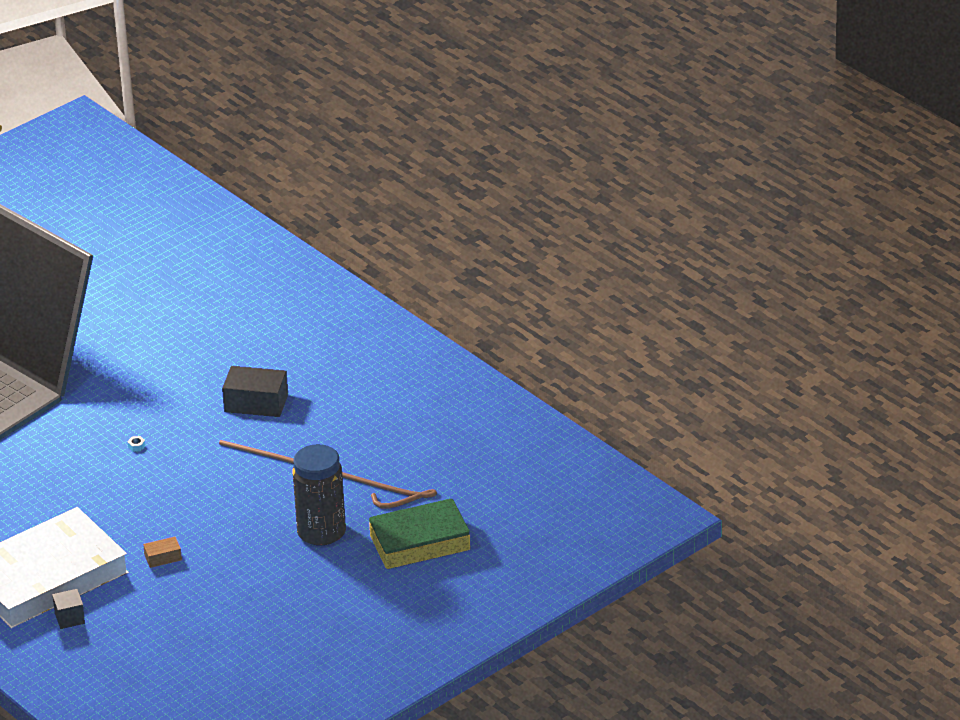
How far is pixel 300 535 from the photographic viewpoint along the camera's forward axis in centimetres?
510.4

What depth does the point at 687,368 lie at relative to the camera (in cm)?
641.0

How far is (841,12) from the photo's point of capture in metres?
7.036

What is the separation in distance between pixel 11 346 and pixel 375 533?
63.0 cm

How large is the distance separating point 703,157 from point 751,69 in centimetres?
28.4

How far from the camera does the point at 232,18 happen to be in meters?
7.278

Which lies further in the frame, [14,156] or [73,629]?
[14,156]

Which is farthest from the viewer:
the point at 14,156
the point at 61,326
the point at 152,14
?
the point at 152,14

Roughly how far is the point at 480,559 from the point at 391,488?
17.8cm

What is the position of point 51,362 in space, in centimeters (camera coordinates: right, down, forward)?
(-56.2, 0.3, 535.2)

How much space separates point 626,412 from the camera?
632.5cm

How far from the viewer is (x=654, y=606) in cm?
595.3

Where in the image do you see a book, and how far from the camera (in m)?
(54, 564), 5.042 m

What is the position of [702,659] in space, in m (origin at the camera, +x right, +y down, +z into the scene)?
(0.320, 0.430, 5.856)

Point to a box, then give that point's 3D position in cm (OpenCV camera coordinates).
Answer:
[255, 391], at (-29.2, 4.1, 529.7)

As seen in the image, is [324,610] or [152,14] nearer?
[324,610]

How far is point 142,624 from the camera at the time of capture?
499.4 cm

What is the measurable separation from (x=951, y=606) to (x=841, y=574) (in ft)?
0.568

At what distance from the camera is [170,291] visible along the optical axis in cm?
554.8
